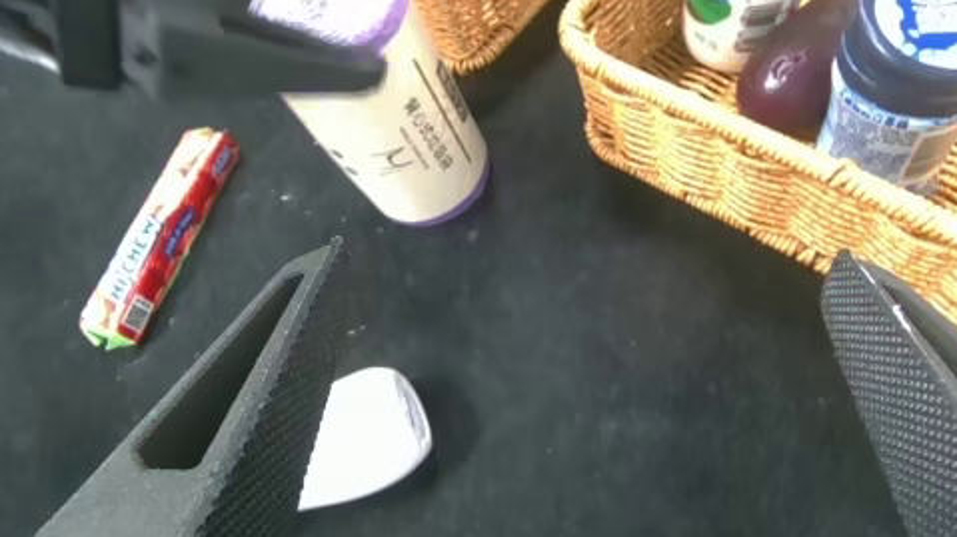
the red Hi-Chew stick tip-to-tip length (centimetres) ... 13.3
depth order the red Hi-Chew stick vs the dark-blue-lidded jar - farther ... red Hi-Chew stick
